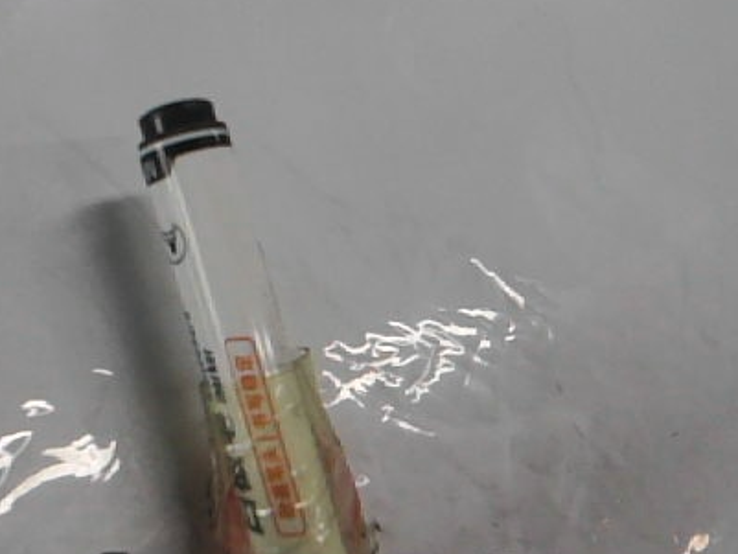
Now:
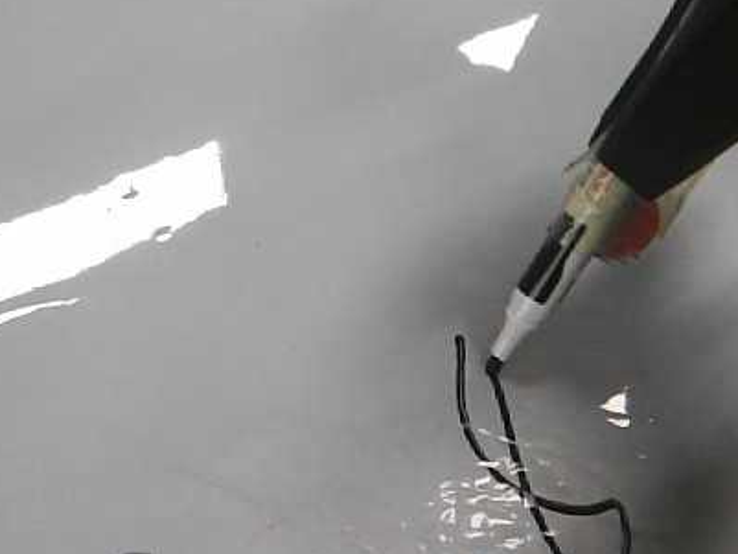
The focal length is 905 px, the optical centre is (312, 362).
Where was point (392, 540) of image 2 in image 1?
[344, 370]
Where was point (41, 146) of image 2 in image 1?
out of view
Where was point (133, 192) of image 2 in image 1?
out of view
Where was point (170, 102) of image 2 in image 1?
out of view
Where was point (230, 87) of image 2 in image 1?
out of view
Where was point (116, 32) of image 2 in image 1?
out of view
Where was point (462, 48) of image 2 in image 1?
out of view
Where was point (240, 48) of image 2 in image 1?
out of view
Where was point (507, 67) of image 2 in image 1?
out of view
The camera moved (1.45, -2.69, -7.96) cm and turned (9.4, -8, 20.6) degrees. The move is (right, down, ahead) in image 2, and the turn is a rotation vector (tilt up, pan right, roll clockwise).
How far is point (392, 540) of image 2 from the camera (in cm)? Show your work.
In image 1: (344, 370)
Lens distortion: small
With the camera's turn undone = (344, 370) rotated by (-9.4, 8, -20.6) degrees = (499, 483)
Parallax in x = 499 - 392 = 107 px
Pixels from centre = 499 - 312 = 187 px
Depth = (focal length * move right - pixels from centre * move ahead) / parallax = (905 * 1.45 - 187 * (-7.96)) / 107 = (1312.25 - (-1488.52)) / 107 = 2800.77 / 107 = 26.2 cm
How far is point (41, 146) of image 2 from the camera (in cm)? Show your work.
In image 1: out of view, so can't triangulate
Estimated depth ≈ 27.5 cm
